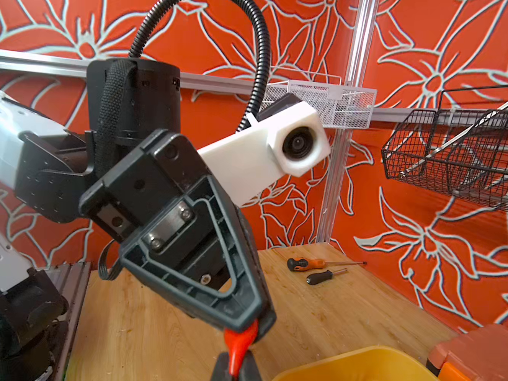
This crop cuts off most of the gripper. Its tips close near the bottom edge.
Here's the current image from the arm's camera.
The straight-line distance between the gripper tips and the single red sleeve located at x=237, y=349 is 0.7 cm.
